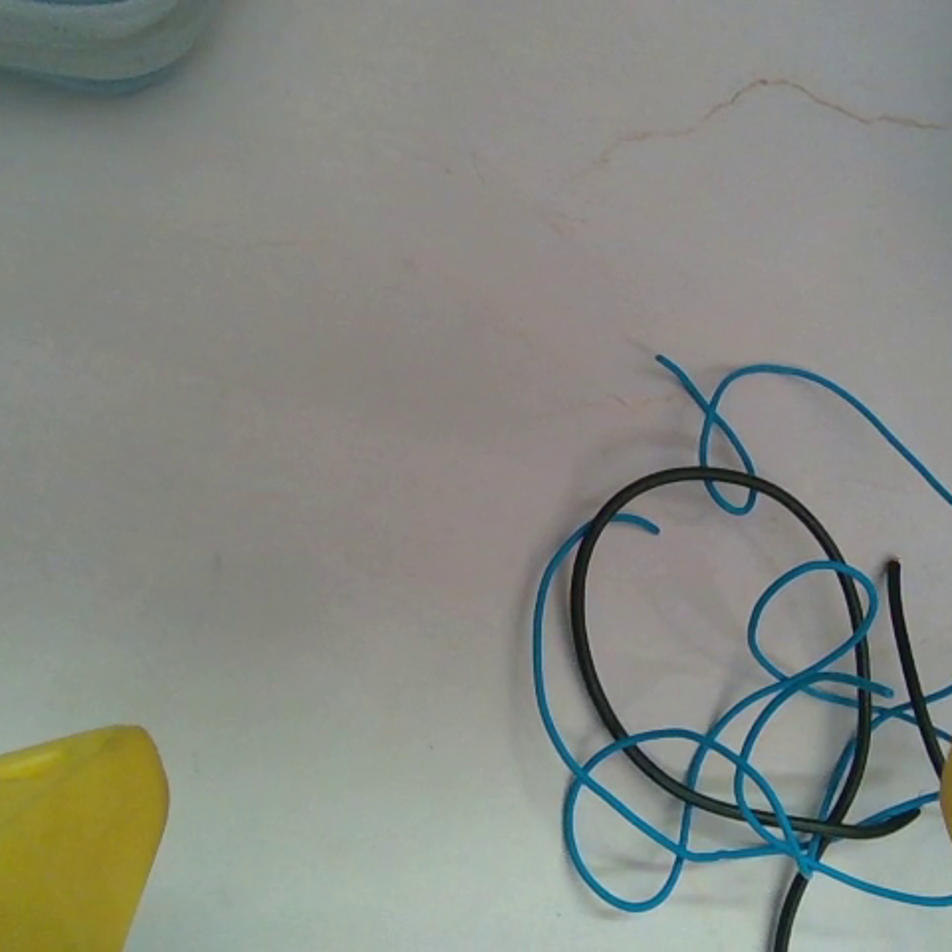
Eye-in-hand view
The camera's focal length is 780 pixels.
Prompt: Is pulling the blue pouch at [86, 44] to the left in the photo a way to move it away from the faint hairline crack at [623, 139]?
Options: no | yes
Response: yes

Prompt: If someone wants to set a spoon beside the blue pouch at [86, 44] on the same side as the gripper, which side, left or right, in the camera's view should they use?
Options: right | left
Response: right

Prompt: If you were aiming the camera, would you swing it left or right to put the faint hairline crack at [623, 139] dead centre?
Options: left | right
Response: right

